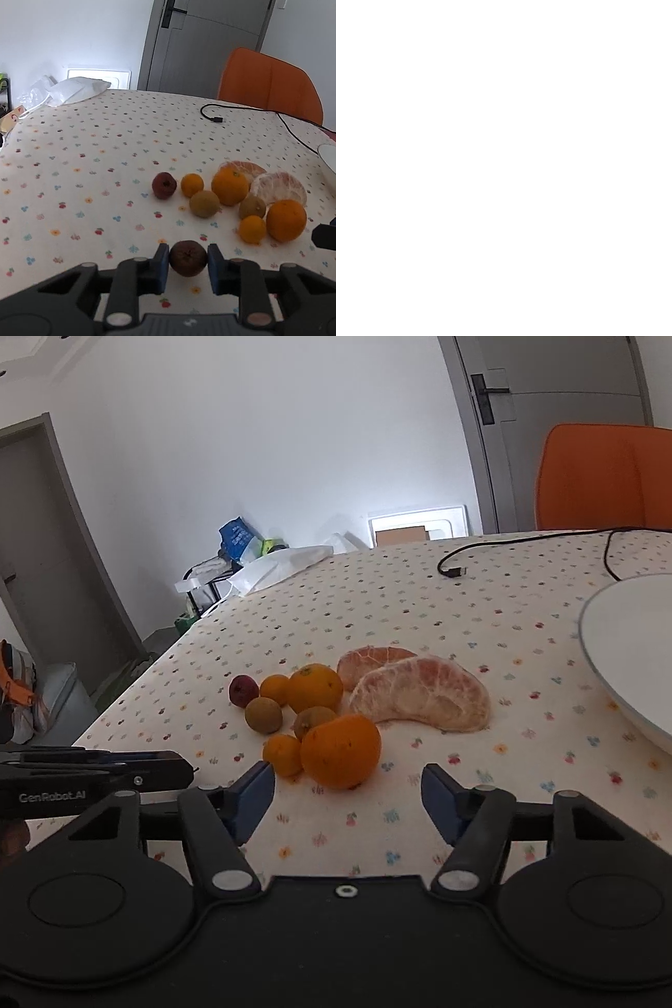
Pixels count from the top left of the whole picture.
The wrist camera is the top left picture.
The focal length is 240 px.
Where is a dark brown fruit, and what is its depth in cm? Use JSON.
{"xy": [188, 257], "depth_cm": 13.5}
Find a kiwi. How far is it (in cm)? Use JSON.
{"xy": [204, 204], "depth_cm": 22.2}
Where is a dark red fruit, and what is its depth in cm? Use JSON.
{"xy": [164, 185], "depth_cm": 22.8}
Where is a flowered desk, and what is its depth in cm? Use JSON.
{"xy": [70, 184], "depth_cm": 22.2}
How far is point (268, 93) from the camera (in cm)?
83.8
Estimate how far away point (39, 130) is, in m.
0.288
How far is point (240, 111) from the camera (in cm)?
55.5
